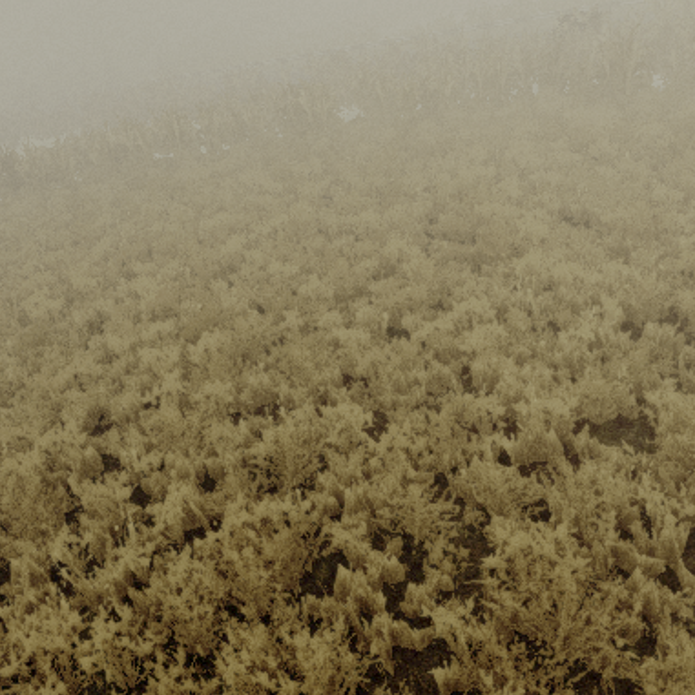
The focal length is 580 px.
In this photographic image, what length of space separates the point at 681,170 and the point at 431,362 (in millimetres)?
6832

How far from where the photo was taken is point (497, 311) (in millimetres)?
7538

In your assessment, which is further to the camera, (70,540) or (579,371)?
(579,371)

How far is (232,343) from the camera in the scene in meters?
7.73

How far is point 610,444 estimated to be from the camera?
6158 mm

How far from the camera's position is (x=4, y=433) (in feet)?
21.3

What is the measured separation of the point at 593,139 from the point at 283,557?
11178mm

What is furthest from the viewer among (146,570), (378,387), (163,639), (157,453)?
(378,387)

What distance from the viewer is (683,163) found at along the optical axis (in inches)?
423

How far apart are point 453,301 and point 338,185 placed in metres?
7.77

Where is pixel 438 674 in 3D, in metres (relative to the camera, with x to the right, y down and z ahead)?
(0.54, 2.10, 4.34)

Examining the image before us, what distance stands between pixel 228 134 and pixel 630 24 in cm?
1408

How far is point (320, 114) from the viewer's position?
1808 centimetres

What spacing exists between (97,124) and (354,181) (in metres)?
24.0

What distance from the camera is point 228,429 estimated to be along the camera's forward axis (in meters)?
6.50

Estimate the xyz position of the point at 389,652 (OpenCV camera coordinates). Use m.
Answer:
(0.24, 2.08, 4.53)

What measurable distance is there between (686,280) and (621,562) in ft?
15.0

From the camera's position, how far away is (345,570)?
4852 millimetres

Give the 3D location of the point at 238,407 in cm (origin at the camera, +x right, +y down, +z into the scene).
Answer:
(-137, 70, 718)

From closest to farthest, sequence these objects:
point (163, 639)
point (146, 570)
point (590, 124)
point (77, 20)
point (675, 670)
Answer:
point (675, 670) < point (163, 639) < point (146, 570) < point (590, 124) < point (77, 20)

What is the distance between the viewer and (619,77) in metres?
15.6

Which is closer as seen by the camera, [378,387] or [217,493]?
[217,493]
